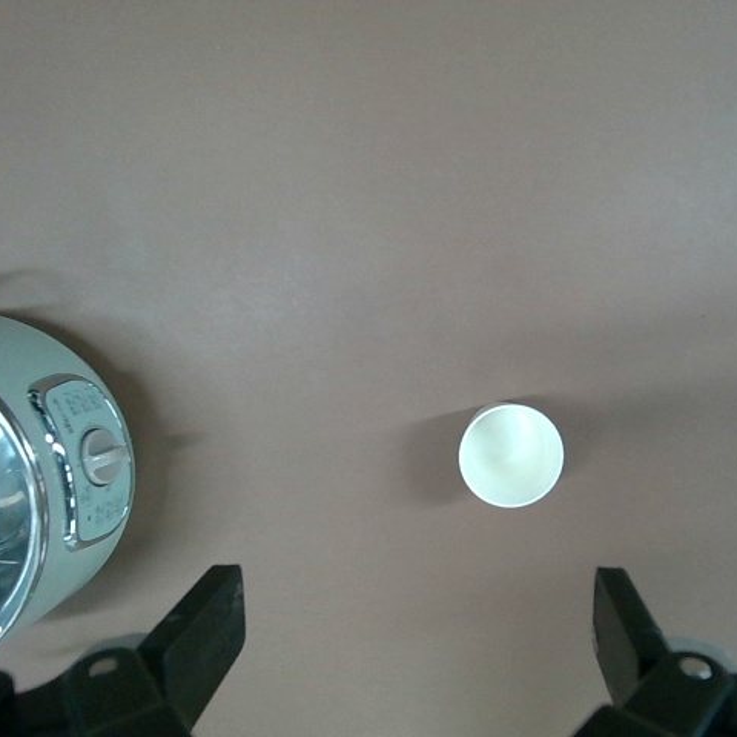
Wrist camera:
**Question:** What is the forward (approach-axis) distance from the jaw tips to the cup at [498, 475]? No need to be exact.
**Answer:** 0.31 m forward.

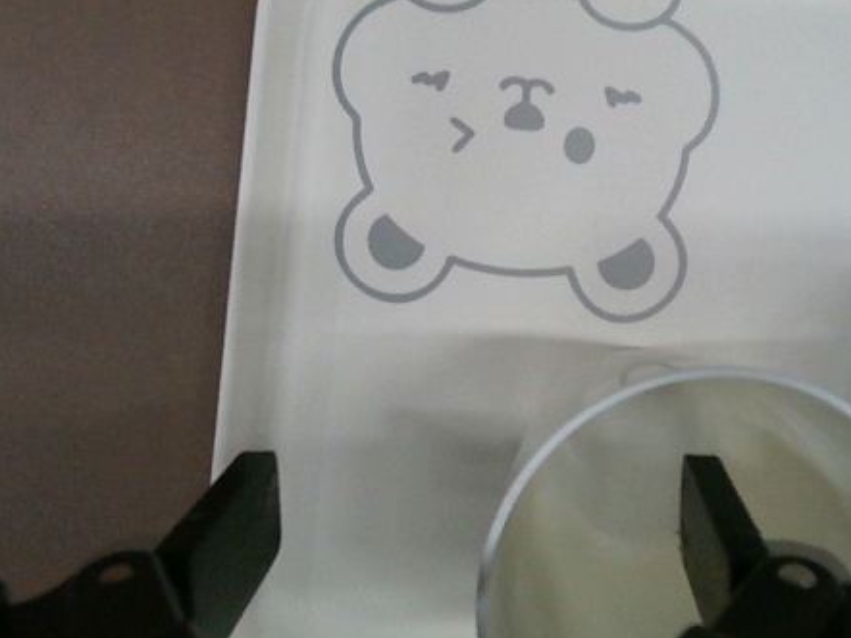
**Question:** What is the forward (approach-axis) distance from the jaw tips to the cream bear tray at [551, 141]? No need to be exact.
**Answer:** 0.04 m forward.

